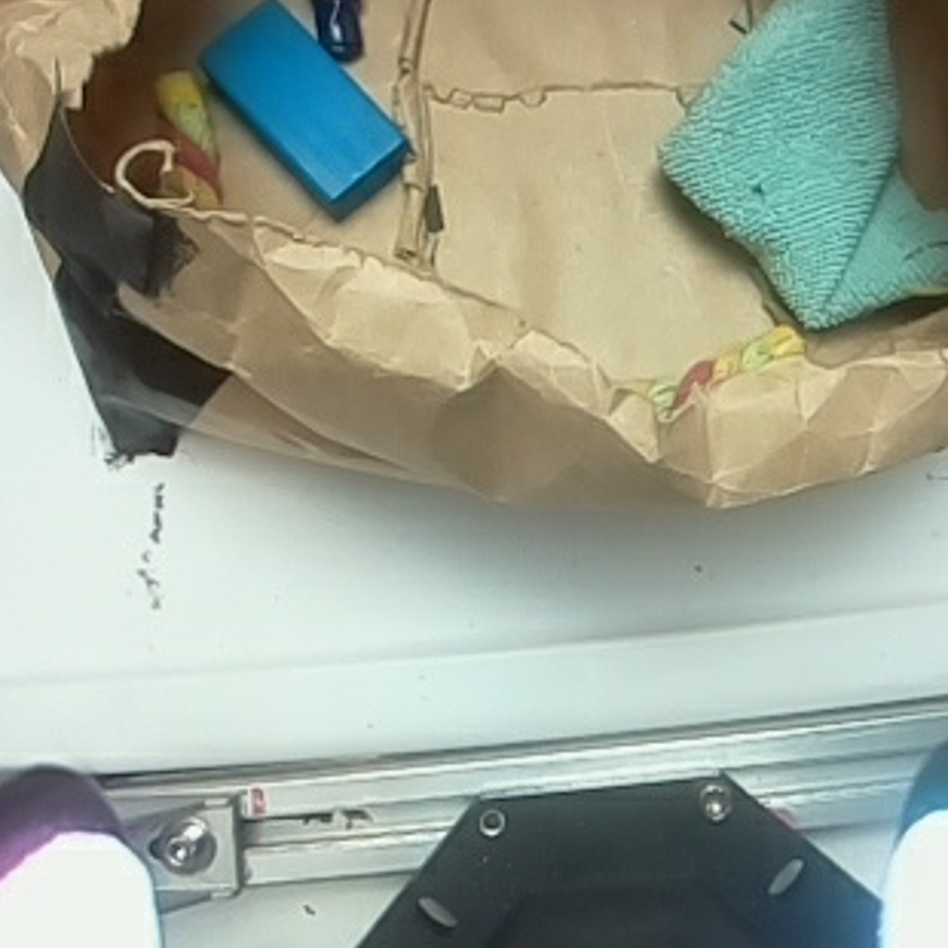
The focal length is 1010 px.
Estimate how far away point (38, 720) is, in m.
0.300
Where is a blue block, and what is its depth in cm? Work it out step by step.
Pixel: (301, 105)
Edges: (230, 28), (378, 187)
Apparent span = sqrt((378 - 230)^2 + (187 - 28)^2) = 217 px
Real span ≈ 6.6 cm
Distance = focal length * real span / apparent span = 1010 * 6.6 / 217 = 30.7 cm
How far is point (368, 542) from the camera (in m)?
0.300
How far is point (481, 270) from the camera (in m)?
0.300
